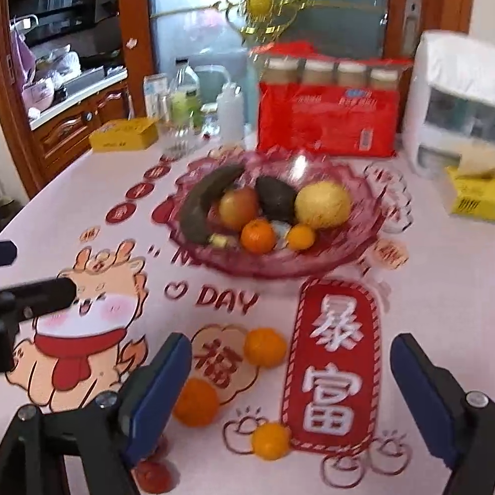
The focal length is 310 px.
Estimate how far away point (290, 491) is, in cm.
20.2
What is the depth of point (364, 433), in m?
0.241
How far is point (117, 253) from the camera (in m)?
0.394
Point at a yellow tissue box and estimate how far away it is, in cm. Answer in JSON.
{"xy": [135, 134], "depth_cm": 61.5}
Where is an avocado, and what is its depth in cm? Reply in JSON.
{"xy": [277, 197], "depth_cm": 41.2}
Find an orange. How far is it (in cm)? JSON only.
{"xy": [196, 404], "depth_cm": 22.5}
